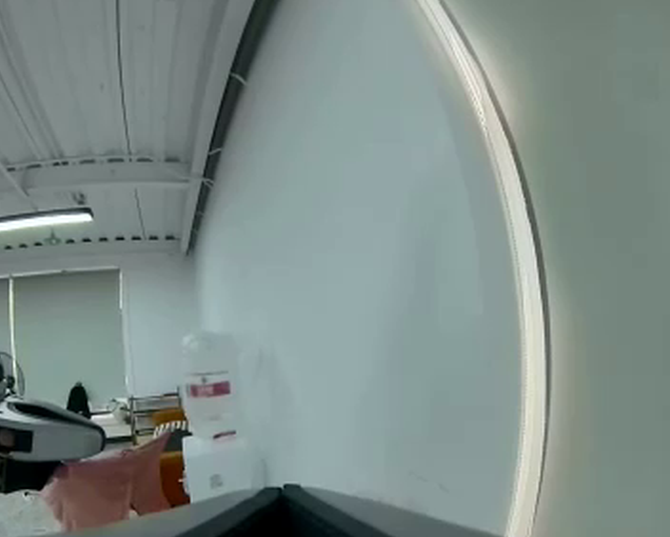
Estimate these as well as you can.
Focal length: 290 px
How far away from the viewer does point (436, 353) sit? 45 cm.
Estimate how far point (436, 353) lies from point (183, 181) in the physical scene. 267 cm.
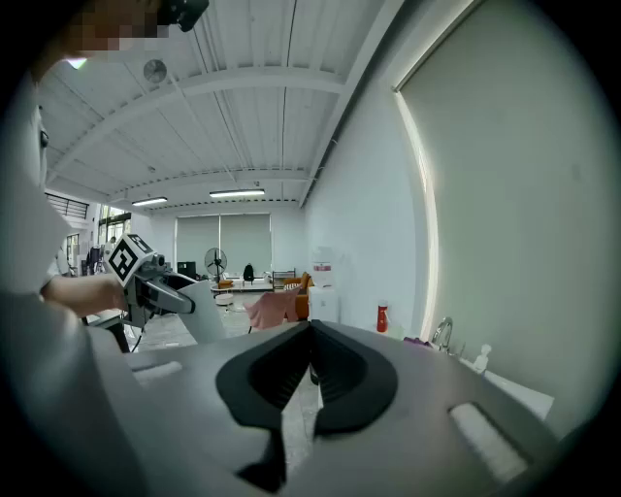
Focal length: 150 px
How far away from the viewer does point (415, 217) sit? 69 cm.
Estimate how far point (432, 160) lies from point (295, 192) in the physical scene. 384 cm.
